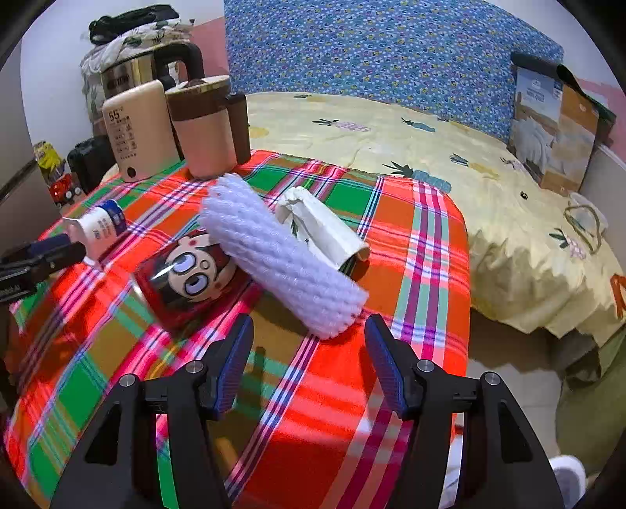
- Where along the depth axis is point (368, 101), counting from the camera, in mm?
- Depth: 965 millimeters.
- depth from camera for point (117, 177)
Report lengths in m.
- That's 0.336 meters.
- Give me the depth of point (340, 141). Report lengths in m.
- 0.594 meters from the camera.
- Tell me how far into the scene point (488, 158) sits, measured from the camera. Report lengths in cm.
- 64.9 centimeters from the camera.
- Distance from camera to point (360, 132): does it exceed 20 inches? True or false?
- true
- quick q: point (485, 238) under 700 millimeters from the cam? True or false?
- true
